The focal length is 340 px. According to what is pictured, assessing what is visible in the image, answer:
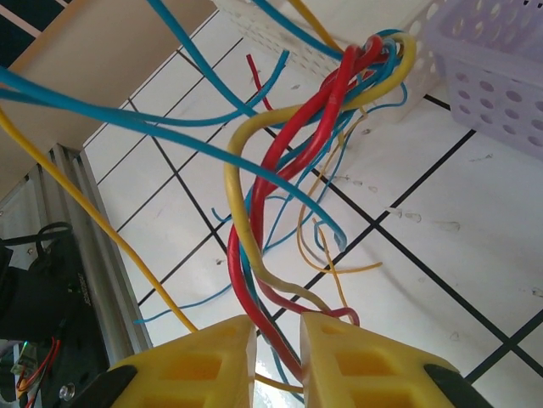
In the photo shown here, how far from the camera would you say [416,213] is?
223 mm

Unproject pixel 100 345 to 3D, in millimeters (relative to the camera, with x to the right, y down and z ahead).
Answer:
(-154, 124, 299)

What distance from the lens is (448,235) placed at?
0.208m

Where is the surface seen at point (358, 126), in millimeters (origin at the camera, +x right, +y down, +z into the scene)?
(72, -67, 275)

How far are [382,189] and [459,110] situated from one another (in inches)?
2.80

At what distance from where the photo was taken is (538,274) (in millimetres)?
178

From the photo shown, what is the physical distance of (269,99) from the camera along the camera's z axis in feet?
1.117

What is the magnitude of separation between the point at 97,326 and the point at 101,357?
1.27 inches

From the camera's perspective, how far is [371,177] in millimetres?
250

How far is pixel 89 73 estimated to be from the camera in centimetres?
50.7

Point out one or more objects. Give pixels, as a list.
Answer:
- red strand (274, 156)

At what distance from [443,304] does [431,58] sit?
0.529 feet

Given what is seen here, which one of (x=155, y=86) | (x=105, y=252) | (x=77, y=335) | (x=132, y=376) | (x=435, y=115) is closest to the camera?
(x=132, y=376)

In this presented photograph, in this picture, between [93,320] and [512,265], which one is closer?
[512,265]

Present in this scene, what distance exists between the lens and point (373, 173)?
0.821 ft

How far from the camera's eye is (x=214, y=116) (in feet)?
1.225

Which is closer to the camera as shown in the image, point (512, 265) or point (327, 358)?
point (327, 358)

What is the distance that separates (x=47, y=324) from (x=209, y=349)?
315mm
